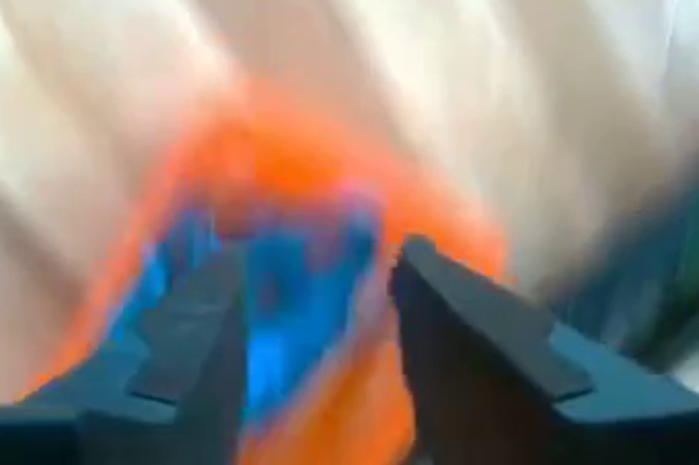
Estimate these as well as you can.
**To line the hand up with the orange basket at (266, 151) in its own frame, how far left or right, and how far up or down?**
Left by 1.2 cm, down by 2.7 cm.

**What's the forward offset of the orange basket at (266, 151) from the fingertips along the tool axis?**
12.7 cm.

